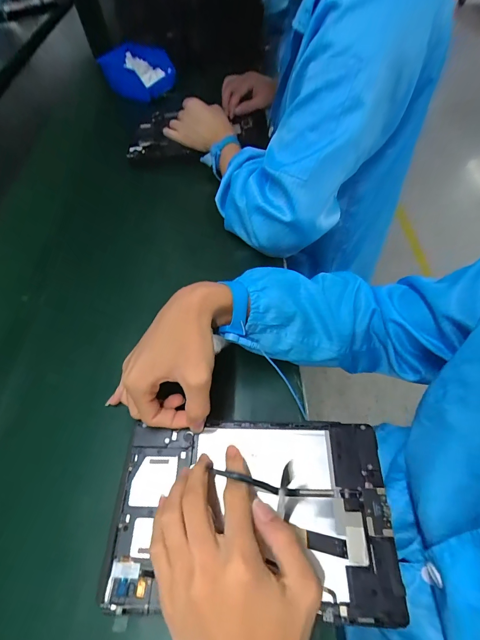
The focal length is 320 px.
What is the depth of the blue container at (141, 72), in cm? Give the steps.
Opposite edges: (102, 71), (176, 71)
Physical span ≈ 17.0 cm
Apparent span = 176 - 102 = 74 px
Depth = focal length · physical span / apparent span = 320 · 17.0 / 74 = 73.5 cm
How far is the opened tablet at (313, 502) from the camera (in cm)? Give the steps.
Opposite edges: (99, 579), (405, 593)
Physical span ≈ 27.6 cm
Apparent span = √((405 - 99)² + (593 - 579)²) = 306 px
Depth = focal length · physical span / apparent span = 320 · 27.6 / 306 = 28.9 cm
